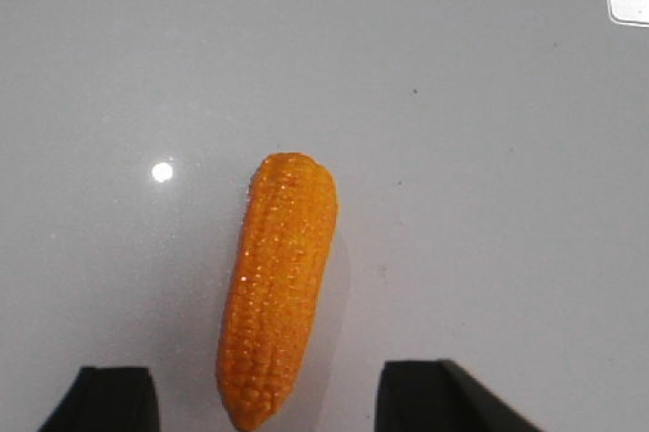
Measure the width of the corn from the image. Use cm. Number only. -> 3.9
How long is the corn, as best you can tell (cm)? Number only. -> 13.3
